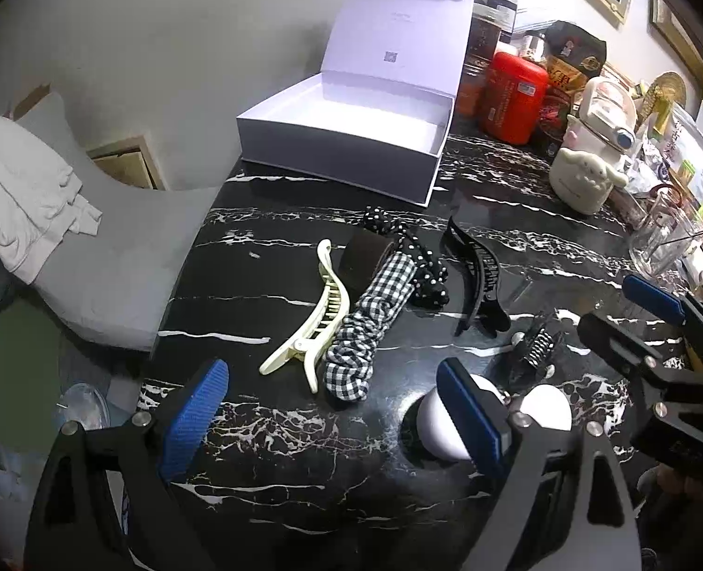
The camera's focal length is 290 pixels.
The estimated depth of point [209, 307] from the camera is 20cm.
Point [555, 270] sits 24cm from the camera.
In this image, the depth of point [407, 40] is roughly 32cm.
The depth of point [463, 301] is 22cm.
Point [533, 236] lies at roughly 27cm from the camera.
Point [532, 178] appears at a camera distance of 34cm.
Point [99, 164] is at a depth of 61cm.
